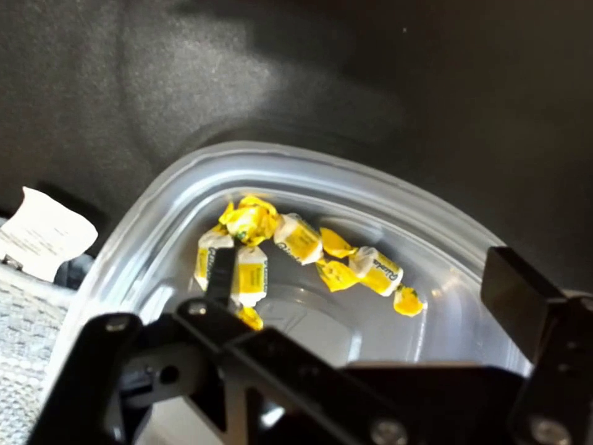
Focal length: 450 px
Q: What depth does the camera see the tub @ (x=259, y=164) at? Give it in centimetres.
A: The camera is 18.8 cm from the tub @ (x=259, y=164).
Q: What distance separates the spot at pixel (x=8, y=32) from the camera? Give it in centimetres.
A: 17.2 cm or so.
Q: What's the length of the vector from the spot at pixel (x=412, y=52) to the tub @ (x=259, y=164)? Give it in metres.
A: Just about 0.075 m.
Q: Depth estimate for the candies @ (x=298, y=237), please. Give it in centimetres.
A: That's 19.0 cm.
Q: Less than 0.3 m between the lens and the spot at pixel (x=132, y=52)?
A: yes
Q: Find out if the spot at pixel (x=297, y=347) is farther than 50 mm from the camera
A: yes
